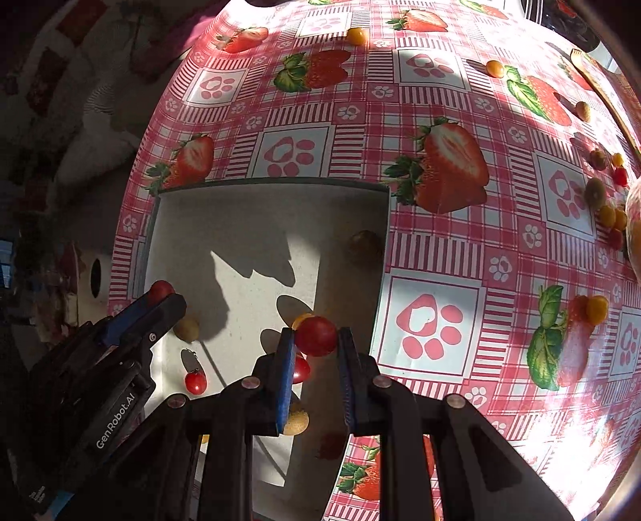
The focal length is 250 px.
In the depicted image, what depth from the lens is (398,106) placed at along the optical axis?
172 mm

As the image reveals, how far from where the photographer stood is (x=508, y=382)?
0.13m

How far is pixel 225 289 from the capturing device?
0.20 metres

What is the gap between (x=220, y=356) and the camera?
0.650 feet

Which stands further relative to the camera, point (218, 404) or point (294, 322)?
point (294, 322)

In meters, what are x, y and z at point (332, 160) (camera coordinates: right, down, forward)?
(0.015, -0.092, 0.187)

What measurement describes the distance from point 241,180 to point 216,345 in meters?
0.14

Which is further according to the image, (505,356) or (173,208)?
(173,208)

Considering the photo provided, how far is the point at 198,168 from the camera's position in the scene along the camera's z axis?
0.23m

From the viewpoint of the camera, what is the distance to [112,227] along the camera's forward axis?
1107mm

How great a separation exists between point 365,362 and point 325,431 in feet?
0.39

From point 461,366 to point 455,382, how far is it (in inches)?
0.48

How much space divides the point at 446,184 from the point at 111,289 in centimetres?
32.0

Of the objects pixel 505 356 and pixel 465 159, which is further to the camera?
pixel 465 159

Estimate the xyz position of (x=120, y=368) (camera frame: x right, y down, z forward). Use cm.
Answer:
(-9.0, 4.4, 8.2)

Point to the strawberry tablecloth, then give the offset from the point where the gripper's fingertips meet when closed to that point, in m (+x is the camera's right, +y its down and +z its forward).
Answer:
[441,239], offset (0.087, -0.060, 0.026)

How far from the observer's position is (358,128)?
182mm

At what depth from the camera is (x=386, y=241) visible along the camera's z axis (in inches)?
5.28
